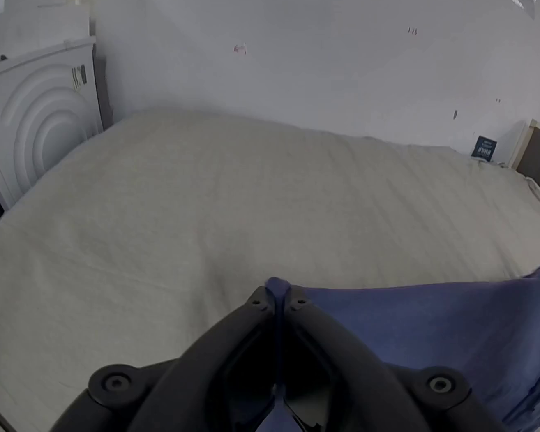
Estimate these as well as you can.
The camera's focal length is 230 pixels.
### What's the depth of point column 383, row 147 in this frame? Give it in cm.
75.0 cm

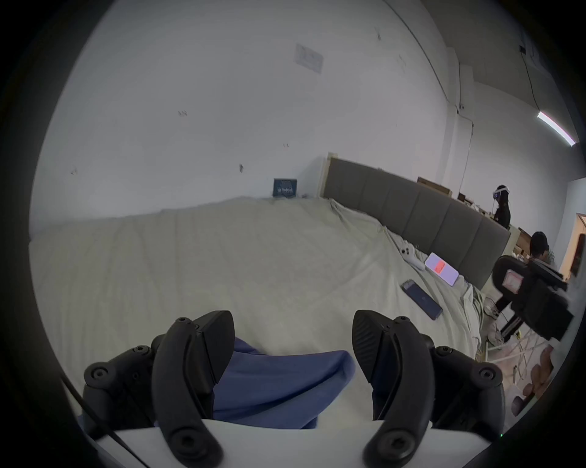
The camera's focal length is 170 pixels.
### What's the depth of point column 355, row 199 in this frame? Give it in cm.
95.5 cm

